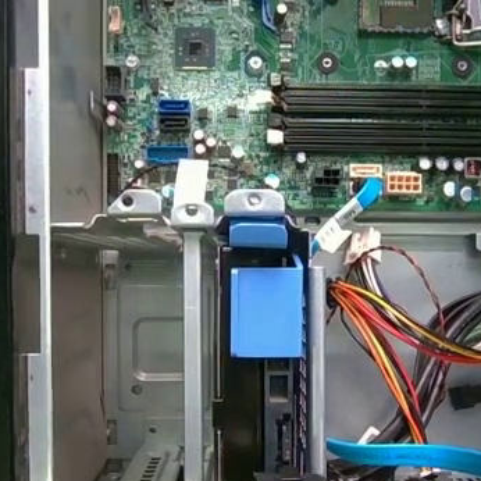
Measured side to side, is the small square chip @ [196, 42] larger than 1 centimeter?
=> Yes
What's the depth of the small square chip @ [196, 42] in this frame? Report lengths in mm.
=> Close to 298 millimeters.
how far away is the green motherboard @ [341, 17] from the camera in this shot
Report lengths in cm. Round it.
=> 30 centimeters, roughly.
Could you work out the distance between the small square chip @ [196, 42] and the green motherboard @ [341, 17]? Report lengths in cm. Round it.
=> Somewhere around 8 centimeters.
